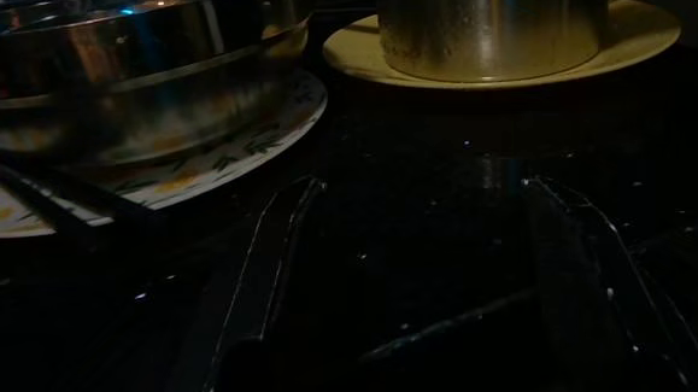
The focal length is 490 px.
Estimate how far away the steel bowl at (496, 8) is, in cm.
27.3
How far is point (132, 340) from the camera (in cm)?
12.3
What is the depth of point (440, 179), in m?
0.181
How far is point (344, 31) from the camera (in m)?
0.353
